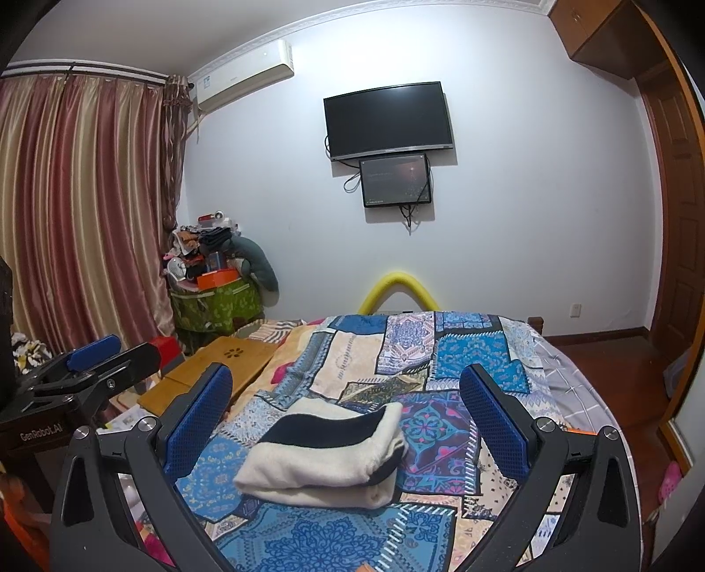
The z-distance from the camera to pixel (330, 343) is 0.9 metres.
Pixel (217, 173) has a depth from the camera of 1.8 metres.
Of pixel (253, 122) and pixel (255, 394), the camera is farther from pixel (253, 122).
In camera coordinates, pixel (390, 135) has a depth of 1.4 metres.
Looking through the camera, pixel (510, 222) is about 1.4 metres away.
